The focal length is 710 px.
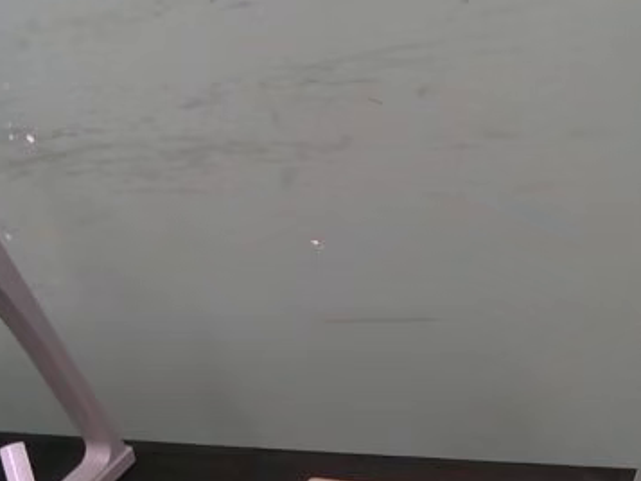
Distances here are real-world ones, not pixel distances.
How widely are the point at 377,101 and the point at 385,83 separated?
0.056ft

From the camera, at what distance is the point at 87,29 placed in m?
0.727

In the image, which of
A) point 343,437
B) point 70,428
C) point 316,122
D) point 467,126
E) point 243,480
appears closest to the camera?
point 243,480

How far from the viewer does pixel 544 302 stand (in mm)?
643

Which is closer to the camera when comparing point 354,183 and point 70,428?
point 354,183

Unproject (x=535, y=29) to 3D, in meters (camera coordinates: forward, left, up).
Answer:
(0.571, -0.173, 0.169)

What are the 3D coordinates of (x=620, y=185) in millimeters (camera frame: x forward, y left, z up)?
(584, -252, 46)

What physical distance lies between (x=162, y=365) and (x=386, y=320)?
0.972ft

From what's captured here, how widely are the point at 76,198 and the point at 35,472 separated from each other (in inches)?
14.61

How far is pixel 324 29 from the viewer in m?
0.637

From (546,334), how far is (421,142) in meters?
0.215

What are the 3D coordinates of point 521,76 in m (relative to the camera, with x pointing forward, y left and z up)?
(0.587, -0.167, 0.136)

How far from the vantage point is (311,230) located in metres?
0.709

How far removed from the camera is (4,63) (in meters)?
0.779

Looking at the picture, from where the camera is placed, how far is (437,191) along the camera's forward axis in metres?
0.647

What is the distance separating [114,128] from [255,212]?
0.573 feet

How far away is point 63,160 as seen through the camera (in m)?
0.795

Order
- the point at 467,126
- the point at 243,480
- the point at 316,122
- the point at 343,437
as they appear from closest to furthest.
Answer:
the point at 243,480 < the point at 467,126 < the point at 316,122 < the point at 343,437

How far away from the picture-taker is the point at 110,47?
0.724m

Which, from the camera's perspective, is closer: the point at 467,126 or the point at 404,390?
the point at 467,126

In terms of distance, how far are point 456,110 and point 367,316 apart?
8.97 inches

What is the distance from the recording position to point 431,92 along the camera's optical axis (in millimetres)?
620

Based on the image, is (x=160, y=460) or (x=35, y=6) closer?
(x=160, y=460)
